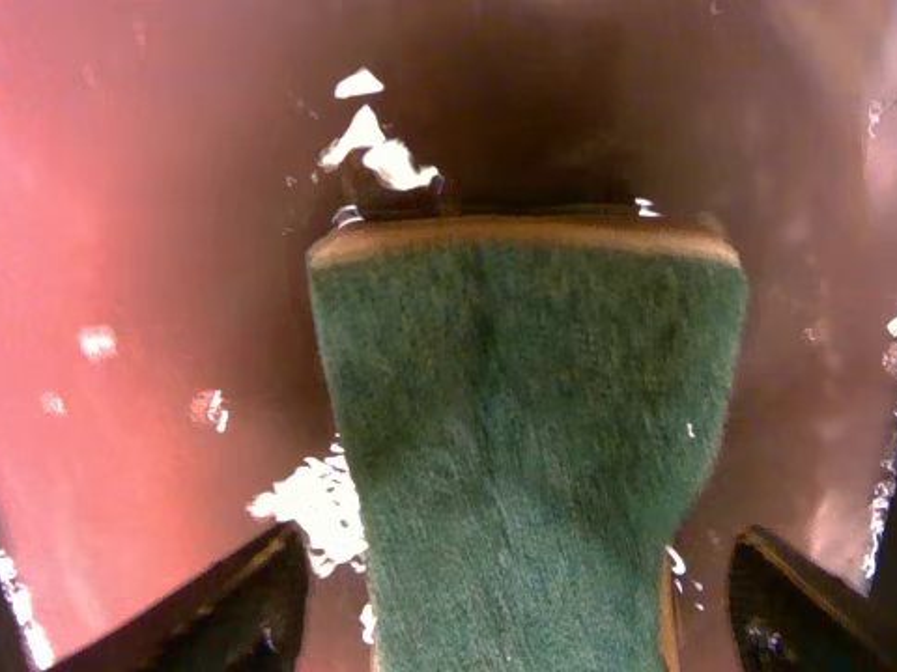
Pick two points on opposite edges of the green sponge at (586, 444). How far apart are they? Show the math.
Real size ≈ 5.4 cm
Opposite edges: (344, 444), (718, 444)
Size in the image = 718 - 344 = 374 px
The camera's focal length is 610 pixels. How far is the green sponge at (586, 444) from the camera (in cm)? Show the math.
Depth = focal length * real size / size in the image = 610 * 5.4 / 374 = 8.8 cm
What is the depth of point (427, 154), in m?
0.094
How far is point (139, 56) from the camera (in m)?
0.088
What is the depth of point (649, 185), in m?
0.096
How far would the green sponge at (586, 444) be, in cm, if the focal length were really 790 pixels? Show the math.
Depth = focal length * real size / size in the image = 790 * 5.4 / 374 = 11.4 cm
